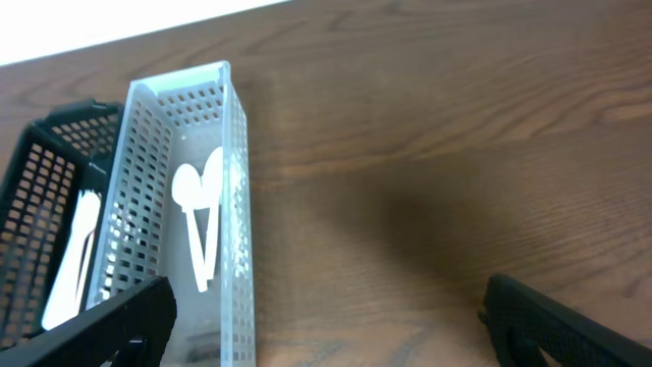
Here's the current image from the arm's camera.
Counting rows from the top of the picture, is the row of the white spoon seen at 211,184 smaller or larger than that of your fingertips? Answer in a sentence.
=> The row number is smaller for the white spoon seen at 211,184.
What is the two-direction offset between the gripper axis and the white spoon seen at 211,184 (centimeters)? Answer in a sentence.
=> The sideways and vertical offset from the gripper's axis to the white spoon seen at 211,184 is 14.0 centimeters to the left and 10.1 centimeters down.
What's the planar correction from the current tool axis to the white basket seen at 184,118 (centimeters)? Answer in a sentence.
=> The in-plane displacement from the gripper axis to the white basket seen at 184,118 amounts to 18.5 centimeters to the left and 3.4 centimeters down.
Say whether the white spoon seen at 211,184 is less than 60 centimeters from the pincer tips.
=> Yep.
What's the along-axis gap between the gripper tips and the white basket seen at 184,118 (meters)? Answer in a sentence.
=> To be level with the white basket seen at 184,118, the gripper must still advance 0.359 meters.
